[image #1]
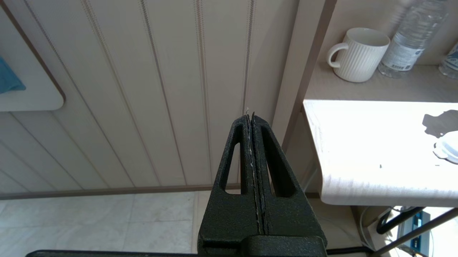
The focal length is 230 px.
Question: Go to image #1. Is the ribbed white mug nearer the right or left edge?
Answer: right

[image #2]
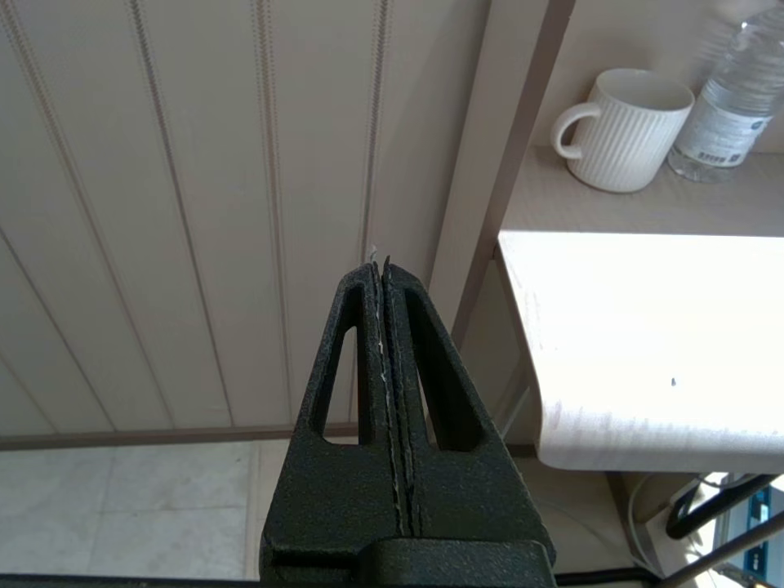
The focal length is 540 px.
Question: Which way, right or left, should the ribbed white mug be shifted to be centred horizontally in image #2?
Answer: left

